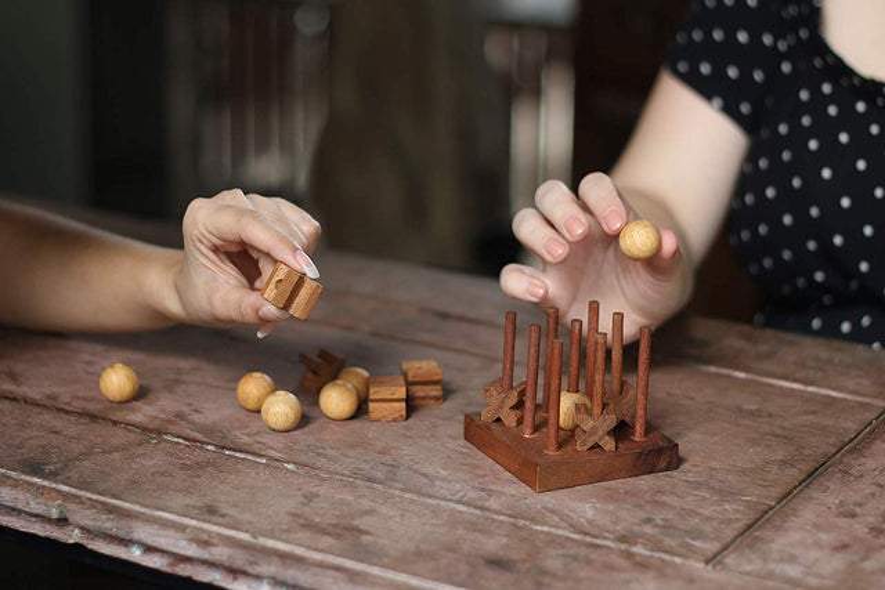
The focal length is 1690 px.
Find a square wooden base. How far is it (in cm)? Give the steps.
Location: (567, 456)
Edge pixels: (465, 440), (678, 464)
Span in pixels = √((678 − 465)² + (464 − 440)²) = 214 px
Real span ≈ 11.7 cm
Depth = focal length × real span ÷ span in pixels = 1690 × 11.7 ÷ 214 = 92.4 cm
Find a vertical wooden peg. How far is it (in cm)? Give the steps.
Location: (531, 380)
Edge pixels: (528, 435), (535, 324)
Span in pixels = √((535 − 528)² + (435 − 324)²) = 111 px
Real span ≈ 6.3 cm
Depth = focal length × real span ÷ span in pixels = 1690 × 6.3 ÷ 111 = 95.9 cm
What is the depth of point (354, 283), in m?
1.310
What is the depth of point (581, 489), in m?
0.913
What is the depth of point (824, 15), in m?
1.253
